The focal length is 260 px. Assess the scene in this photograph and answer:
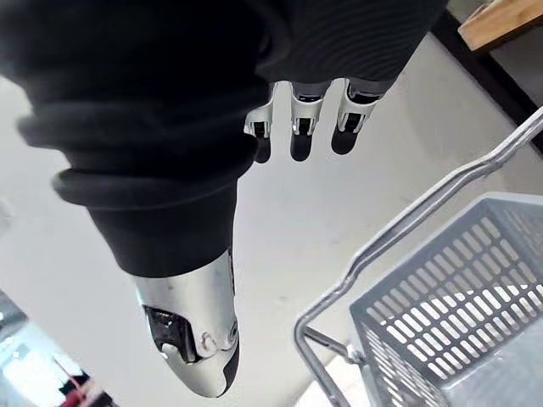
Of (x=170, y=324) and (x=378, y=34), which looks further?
(x=170, y=324)

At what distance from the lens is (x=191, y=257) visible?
95mm

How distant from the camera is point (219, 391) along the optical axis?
139 millimetres

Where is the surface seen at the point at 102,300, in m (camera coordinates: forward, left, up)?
(0.621, 0.393, -0.214)

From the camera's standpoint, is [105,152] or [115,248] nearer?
[105,152]

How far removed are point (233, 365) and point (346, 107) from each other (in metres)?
0.164

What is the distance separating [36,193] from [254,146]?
77.8 cm

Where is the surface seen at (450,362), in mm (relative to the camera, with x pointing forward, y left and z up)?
(368, -270, -218)

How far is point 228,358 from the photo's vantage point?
0.429 feet

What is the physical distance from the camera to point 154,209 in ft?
0.201

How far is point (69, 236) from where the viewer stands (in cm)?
62.0

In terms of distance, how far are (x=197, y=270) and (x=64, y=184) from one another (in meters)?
0.054

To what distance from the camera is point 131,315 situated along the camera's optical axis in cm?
62.4

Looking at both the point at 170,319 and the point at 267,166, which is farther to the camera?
the point at 267,166

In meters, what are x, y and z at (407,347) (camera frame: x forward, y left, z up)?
(0.366, -0.206, -0.194)

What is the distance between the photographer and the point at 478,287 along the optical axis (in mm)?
359

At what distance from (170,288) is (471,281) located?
423mm

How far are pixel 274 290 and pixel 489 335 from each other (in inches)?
16.19

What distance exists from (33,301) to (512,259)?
94.7 cm

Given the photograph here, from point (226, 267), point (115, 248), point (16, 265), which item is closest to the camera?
point (115, 248)

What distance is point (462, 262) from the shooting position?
356mm

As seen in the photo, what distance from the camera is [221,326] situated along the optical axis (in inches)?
4.73

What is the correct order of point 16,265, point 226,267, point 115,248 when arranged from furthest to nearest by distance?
point 16,265 > point 226,267 > point 115,248
